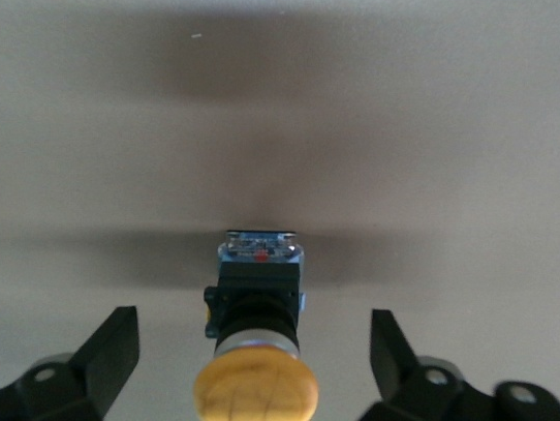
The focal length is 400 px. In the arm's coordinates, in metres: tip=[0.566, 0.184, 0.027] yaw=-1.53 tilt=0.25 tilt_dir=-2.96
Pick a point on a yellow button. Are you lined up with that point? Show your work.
Yellow button: at (254, 392)
Where the gripper would land: (259, 272)
Error right in the picture ≈ 0.001 m
Error up in the picture ≈ 0.014 m, ignoring height (the point only appears below the landing spot because of the viewpoint)
Picture right, in the arm's axes = (cos(yaw), sin(yaw)) = (cos(-1.53), sin(-1.53)) = (0.041, -0.999)
Picture up, in the arm's axes = (-sin(yaw), cos(yaw)) = (0.999, 0.041)
Move = error right * picture right + error up * picture up = 0.001 * (0.041, -0.999) + 0.014 * (0.999, 0.041) = (0.014, 0.000) m
Target = tip + move = (0.566, 0.184) + (0.014, 0.000) = (0.580, 0.184) m
Length of the move = sqrt(0.014^2 + 0.000^2) = 0.014 m
Lined up (within 0.02 m)? 0.014 < 0.02, so yes
